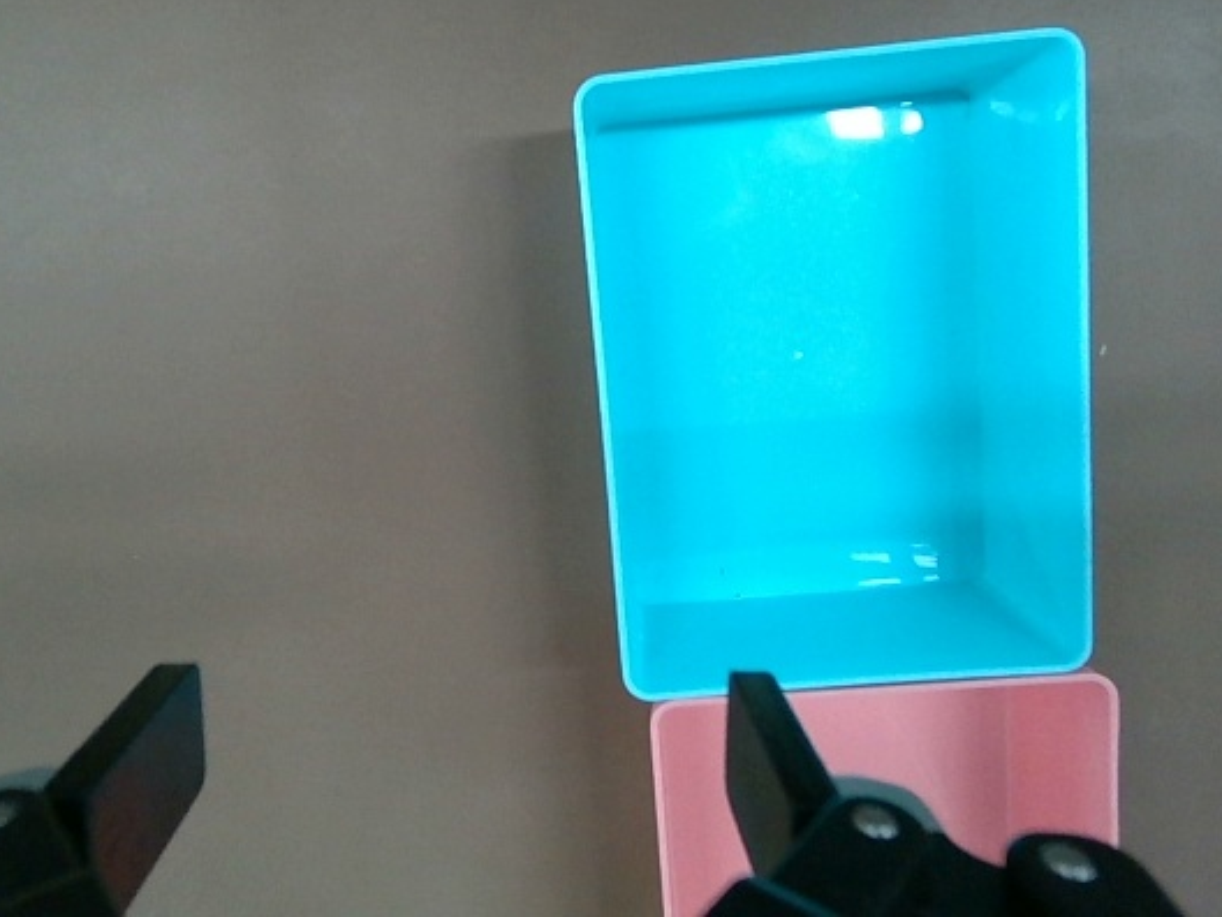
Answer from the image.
Question: The pink bin at pixel 1005,756 would fall on which page of a book spread, right or left, if the image is printed mirrored?
Answer: left

Question: Would the blue bin at pixel 836,239 appear on the right or left if this photo were shown mirrored?
Answer: left

